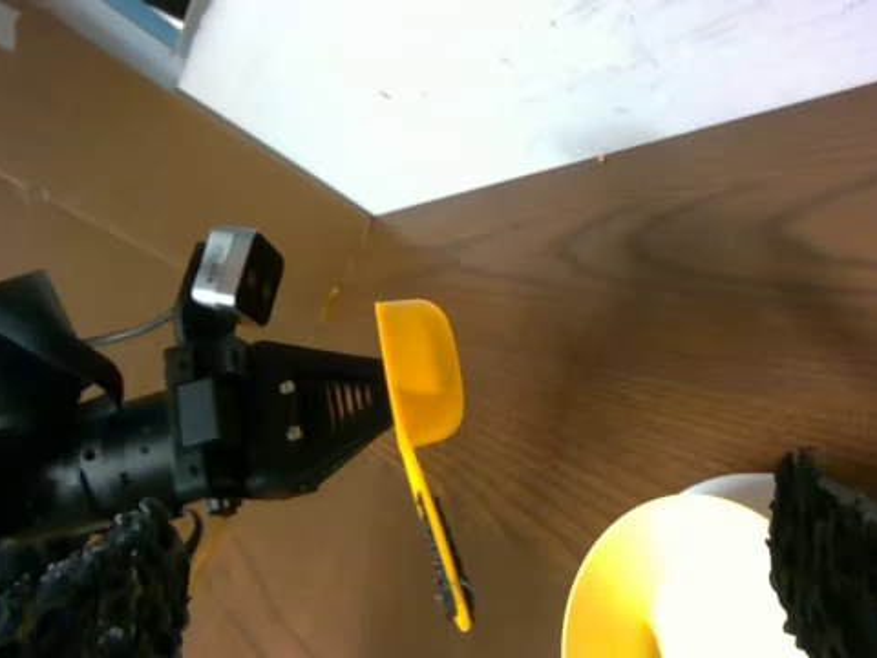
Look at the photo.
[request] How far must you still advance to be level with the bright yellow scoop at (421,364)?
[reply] about 13.2 centimeters
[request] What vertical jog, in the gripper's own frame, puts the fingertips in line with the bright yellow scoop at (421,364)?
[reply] down 3.9 centimeters
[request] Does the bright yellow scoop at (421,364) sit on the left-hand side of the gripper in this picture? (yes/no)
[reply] yes
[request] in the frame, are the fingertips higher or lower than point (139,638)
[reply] higher
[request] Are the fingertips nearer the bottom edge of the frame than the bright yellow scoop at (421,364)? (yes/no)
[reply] yes
